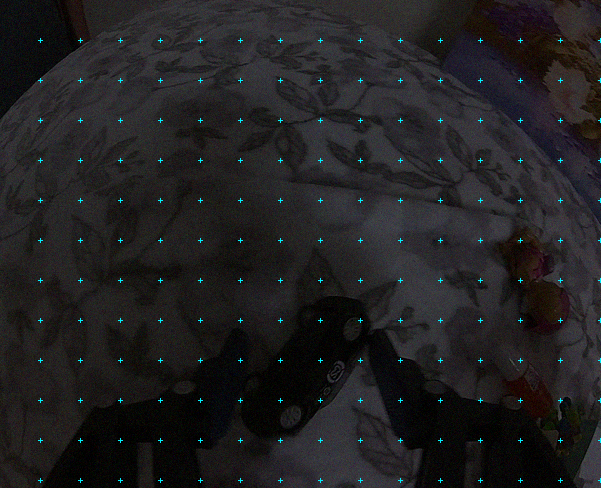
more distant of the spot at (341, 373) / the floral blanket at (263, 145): The floral blanket at (263, 145)
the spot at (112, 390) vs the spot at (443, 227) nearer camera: The spot at (112, 390)
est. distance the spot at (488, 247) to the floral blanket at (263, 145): 17.5 centimeters
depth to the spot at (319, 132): 18.6 centimeters
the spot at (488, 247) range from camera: 16.6 centimeters
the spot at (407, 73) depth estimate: 24.1 centimeters
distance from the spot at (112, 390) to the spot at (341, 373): 12.3 centimeters
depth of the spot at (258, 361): 12.5 centimeters
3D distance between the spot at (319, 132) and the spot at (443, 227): 10.7 centimeters
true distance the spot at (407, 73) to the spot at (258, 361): 30.3 centimeters
